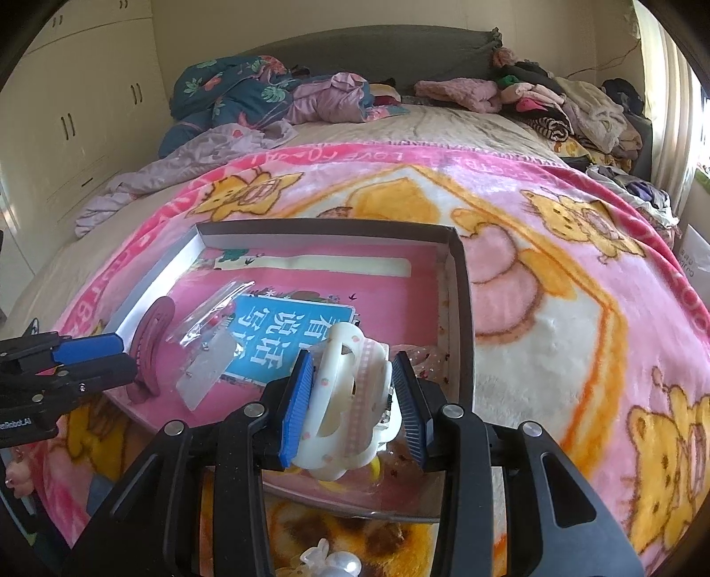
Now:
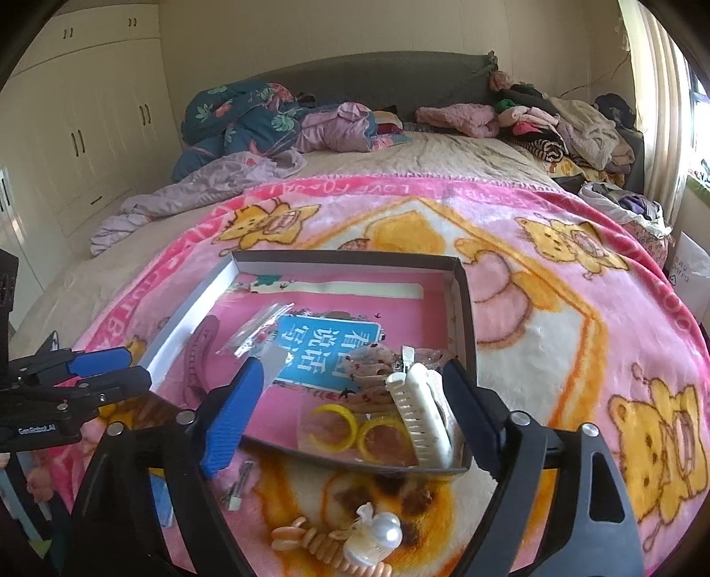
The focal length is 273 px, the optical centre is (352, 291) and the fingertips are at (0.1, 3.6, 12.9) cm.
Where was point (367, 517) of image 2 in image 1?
[315, 562]
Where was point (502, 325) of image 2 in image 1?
[507, 313]
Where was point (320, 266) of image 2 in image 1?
[292, 237]
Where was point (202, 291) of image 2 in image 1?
[161, 269]
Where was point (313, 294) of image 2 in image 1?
[280, 270]
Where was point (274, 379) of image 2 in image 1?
[221, 373]
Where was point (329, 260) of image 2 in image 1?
[303, 231]
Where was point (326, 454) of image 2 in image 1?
[272, 475]
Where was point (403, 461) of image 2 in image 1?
[369, 493]
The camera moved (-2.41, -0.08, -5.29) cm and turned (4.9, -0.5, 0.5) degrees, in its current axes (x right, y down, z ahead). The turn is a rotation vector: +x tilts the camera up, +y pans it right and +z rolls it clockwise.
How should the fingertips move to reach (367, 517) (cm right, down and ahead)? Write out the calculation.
Match in image 1: (315, 562)
Lens distortion: too large to triangulate
Depth ≈ 11.9 cm
Right of the camera ≈ 0.9 cm
Down from the camera ≈ 13.3 cm
Offset = (right, down, depth) - fingertips = (0.9, 13.3, 11.9) - (0.1, 3.6, 12.9) = (0.8, 9.7, -1.0) cm
If I closed now, would that point be between the fingertips? no
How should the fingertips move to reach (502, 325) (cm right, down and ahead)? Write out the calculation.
Match in image 1: (507, 313)
Lens distortion: too large to triangulate
Depth ≈ 25.1 cm
Right of the camera ≈ 15.5 cm
Down from the camera ≈ 3.5 cm
Offset = (right, down, depth) - fingertips = (15.5, 3.5, 25.1) - (0.1, 3.6, 12.9) = (15.4, -0.1, 12.2) cm
If I closed now, would that point be between the fingertips? no
